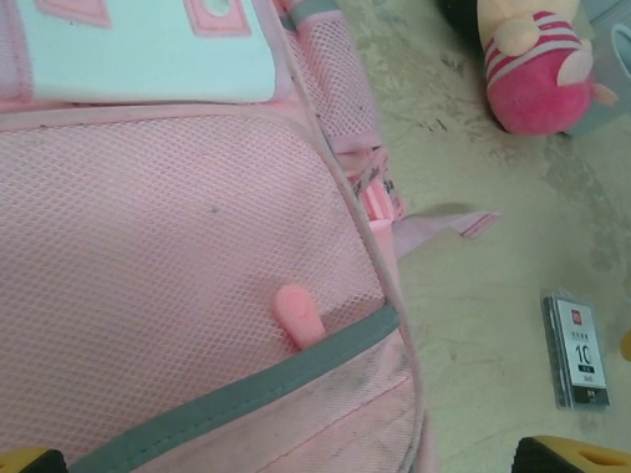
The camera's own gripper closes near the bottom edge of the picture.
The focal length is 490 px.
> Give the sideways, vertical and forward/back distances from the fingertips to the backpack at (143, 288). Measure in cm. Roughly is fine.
The move is 4 centimeters left, 1 centimeter up and 6 centimeters forward.
